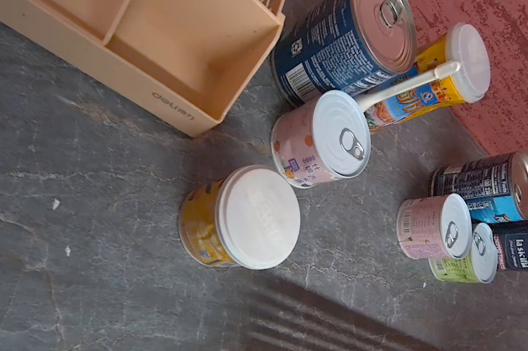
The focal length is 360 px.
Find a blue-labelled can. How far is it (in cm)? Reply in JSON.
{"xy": [351, 46], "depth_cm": 28.6}
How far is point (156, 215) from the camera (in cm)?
26.8
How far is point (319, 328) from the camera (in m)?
0.358
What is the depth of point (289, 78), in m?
0.348
